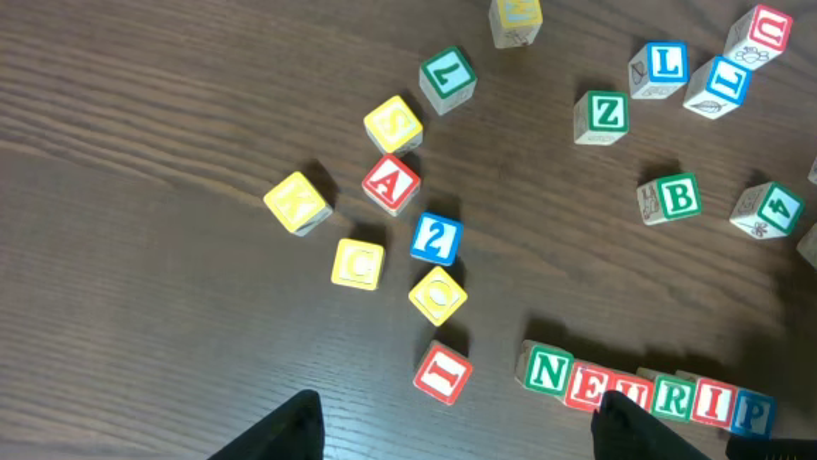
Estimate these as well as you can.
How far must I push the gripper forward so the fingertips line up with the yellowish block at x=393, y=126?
~9.7 in
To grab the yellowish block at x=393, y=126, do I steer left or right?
left
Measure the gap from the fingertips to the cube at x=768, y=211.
~13.2 in
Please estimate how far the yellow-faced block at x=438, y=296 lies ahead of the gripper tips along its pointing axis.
~7.6 in
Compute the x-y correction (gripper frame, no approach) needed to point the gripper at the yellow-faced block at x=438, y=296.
0.4 in to the left, 3.5 in down
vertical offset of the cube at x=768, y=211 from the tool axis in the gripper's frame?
1.8 in down
